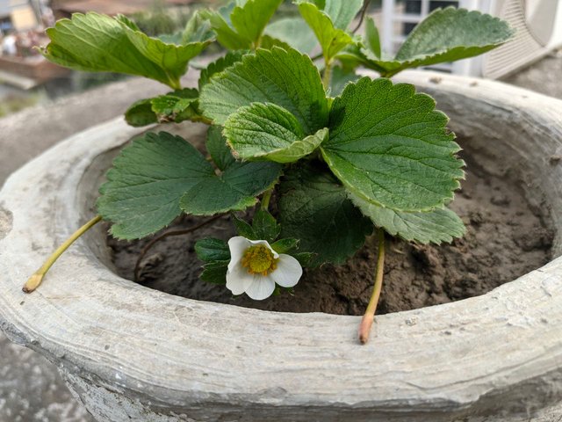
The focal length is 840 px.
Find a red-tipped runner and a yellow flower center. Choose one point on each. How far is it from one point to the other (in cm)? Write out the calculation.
Red-tipped runner: at (375, 291), depth ≈ 31.1 cm
Yellow flower center: at (259, 260), depth ≈ 32.0 cm
Difference in the image plane ≈ 4.5 cm
Depth difference = 32.0 − 31.1 = 0.9 cm
Straight-line distance = √(difference in the image plane² + depth difference²) = √(4.5² + 0.9²) = 4.6 cm
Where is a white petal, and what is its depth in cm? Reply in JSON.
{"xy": [237, 250], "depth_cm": 31.4}
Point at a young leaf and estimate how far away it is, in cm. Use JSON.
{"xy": [174, 185], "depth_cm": 35.1}
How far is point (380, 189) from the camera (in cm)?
30.6
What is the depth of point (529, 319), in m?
0.285
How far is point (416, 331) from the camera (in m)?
0.285
